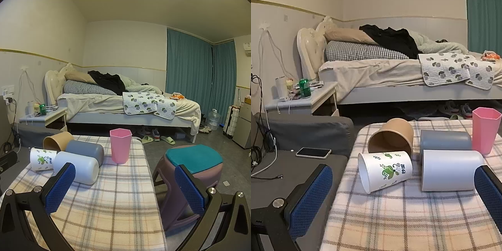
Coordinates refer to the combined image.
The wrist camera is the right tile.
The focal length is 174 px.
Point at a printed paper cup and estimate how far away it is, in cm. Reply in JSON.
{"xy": [385, 171], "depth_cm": 26.2}
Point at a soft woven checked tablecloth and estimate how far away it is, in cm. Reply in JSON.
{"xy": [409, 229], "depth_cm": 21.2}
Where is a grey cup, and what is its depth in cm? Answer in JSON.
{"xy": [445, 139], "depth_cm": 31.6}
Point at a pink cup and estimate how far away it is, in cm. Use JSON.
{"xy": [486, 130], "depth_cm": 33.6}
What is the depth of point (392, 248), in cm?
18.3
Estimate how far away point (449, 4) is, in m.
2.39
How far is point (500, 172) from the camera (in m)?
0.30
